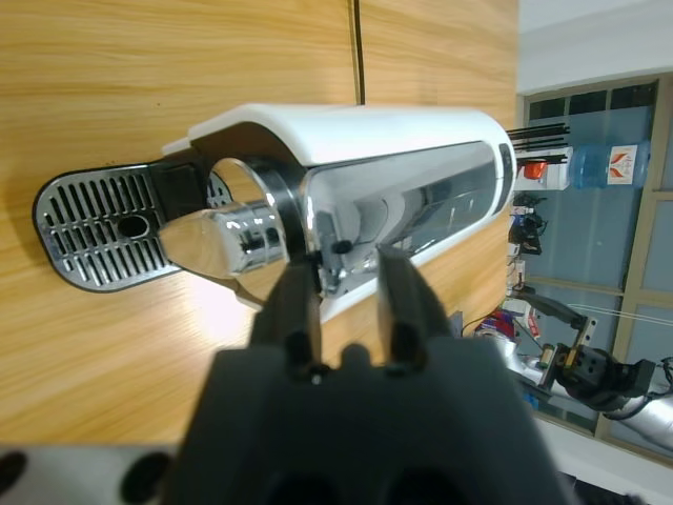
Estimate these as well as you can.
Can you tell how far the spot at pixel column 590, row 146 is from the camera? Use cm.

178.9 cm.

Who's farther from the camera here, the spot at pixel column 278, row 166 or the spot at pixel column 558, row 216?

The spot at pixel column 558, row 216.

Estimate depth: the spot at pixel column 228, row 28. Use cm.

27.7 cm.

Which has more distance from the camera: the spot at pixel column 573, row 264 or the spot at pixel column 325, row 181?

The spot at pixel column 573, row 264.

